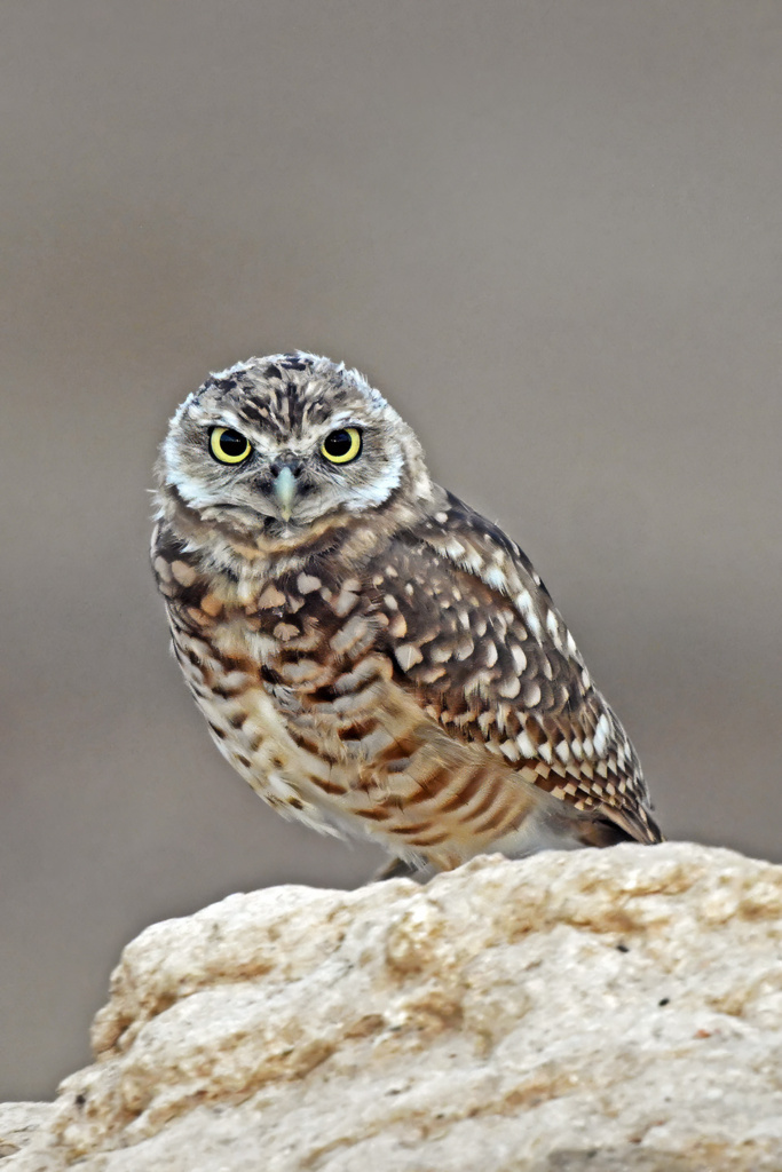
Operator: Can the hand, opened 5 centimeters, get around the burrowing owl at (374, 631)? Reply YES or NO.
Robot: NO
Operator: Find the distance between the burrowing owl at (374, 631) and the camera.
Robot: 48.1 centimeters
